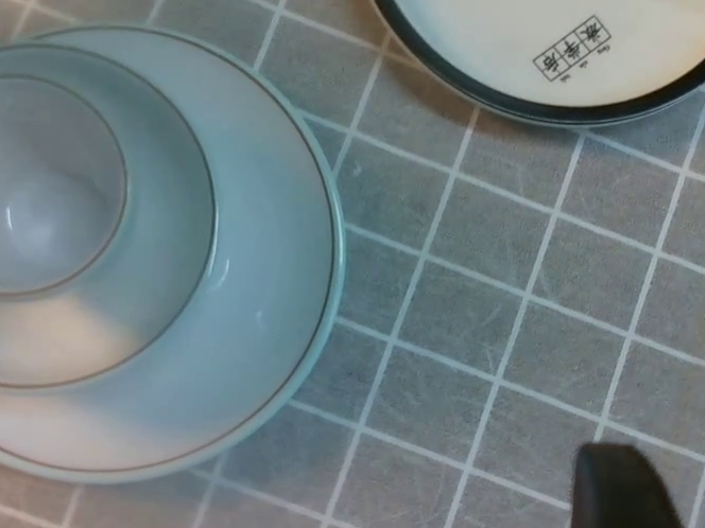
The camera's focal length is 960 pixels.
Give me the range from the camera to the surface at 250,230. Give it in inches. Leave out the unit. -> 15.8
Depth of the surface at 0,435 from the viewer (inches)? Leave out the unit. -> 14.8
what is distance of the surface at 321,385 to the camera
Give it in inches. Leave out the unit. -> 15.9
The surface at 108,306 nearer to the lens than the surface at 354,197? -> Yep
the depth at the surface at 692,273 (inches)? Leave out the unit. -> 16.7
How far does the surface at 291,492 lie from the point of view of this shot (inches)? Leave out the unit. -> 15.6
